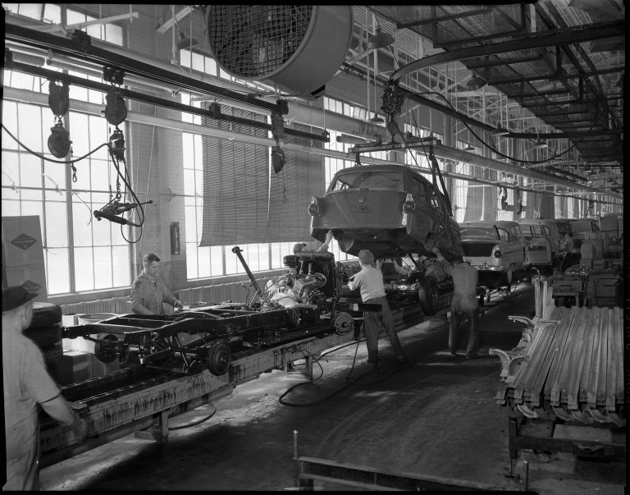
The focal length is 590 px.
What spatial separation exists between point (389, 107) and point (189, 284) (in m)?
7.66

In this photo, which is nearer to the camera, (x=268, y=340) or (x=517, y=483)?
(x=517, y=483)

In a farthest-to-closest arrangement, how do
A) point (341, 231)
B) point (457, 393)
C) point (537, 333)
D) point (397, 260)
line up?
point (397, 260)
point (341, 231)
point (457, 393)
point (537, 333)

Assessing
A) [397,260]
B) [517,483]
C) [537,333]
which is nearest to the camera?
[517,483]

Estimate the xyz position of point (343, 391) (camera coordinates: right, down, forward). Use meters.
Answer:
(0.35, 1.78, 7.23)

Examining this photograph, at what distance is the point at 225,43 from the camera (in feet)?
10.2

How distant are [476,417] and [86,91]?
9004 millimetres

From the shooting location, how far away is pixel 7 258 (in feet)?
17.1

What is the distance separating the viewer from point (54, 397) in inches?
127

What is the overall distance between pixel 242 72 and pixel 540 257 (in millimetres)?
16136

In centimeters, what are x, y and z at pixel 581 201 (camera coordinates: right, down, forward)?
(2127, -367, 4675)

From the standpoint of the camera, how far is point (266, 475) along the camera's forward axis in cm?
473

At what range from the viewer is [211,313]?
6.34 m

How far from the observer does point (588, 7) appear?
5.59m

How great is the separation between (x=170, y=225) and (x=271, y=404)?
7037 millimetres

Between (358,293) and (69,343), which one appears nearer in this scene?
(69,343)

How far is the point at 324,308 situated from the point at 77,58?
428 cm

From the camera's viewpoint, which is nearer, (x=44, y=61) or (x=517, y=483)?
(x=517, y=483)

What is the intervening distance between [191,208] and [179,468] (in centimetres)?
941

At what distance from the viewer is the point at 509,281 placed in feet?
45.1

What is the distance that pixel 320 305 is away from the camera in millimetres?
7441

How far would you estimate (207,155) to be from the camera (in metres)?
12.5

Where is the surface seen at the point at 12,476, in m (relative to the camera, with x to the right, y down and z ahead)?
(-1.53, 1.16, 2.97)
